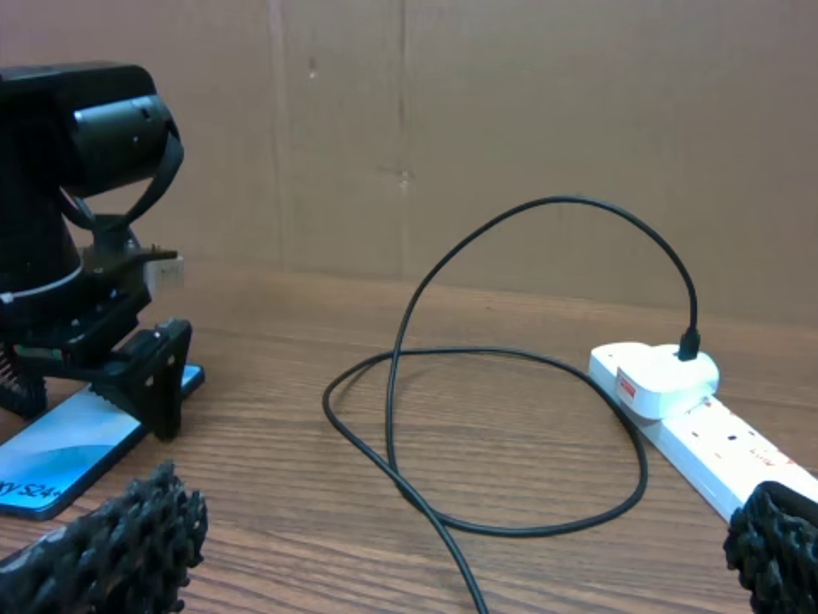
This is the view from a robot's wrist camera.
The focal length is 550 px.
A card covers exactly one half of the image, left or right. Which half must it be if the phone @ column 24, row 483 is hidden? Left
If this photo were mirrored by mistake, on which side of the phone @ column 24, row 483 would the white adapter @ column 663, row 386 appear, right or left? Left
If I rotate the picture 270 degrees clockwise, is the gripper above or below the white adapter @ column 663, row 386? Below
